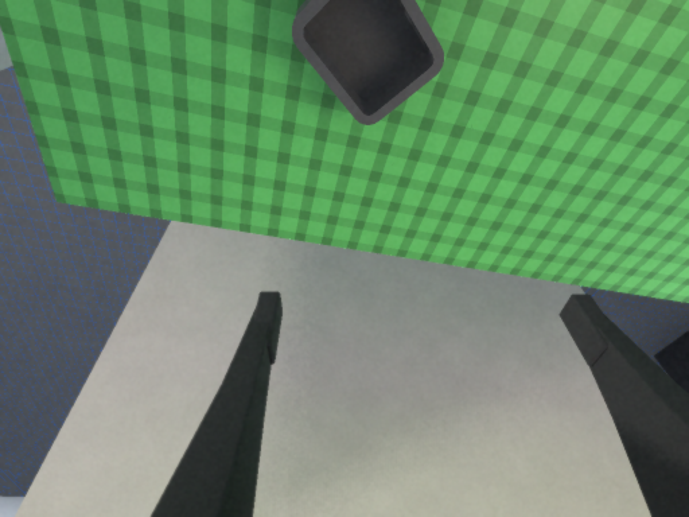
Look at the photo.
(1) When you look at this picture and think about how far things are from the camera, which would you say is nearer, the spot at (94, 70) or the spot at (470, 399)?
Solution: the spot at (94, 70)
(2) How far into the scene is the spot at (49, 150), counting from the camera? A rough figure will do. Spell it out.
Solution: thirty-four centimetres
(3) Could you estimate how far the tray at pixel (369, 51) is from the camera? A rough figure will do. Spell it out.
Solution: thirty centimetres
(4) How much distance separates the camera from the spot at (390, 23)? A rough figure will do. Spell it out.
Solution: twenty-eight centimetres
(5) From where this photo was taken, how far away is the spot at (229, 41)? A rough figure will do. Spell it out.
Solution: twenty-nine centimetres
